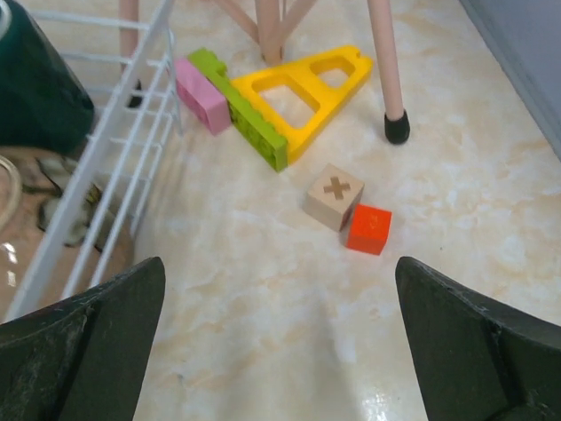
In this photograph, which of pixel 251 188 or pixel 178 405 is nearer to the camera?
pixel 178 405

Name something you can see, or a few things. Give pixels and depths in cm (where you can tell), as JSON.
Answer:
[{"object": "yellow triangle block", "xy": [304, 91], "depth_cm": 33.2}, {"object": "rack", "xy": [110, 178]}, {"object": "wooden cube", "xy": [334, 195], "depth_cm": 26.3}, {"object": "red cube", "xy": [368, 229], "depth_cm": 25.5}]

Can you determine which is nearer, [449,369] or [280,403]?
[449,369]

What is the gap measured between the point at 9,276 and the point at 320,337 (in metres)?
0.176

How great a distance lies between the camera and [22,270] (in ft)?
0.633

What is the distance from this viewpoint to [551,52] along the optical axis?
34.9 cm

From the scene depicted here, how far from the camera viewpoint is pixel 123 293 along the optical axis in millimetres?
111

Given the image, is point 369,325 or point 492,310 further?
point 369,325

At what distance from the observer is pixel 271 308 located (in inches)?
10.12

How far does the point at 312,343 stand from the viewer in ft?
0.806

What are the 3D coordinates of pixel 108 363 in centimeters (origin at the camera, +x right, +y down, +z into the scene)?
(-4.5, 4.0, 10.1)

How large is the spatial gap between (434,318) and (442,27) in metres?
0.371

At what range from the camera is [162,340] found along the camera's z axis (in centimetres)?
25.0

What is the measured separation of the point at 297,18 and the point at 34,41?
174mm

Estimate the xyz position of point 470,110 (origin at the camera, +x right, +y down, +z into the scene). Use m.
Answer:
(0.167, -0.088, 0.332)

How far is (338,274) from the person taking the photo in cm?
26.7

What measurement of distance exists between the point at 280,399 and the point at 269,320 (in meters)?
0.048

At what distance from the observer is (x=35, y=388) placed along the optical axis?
0.237ft
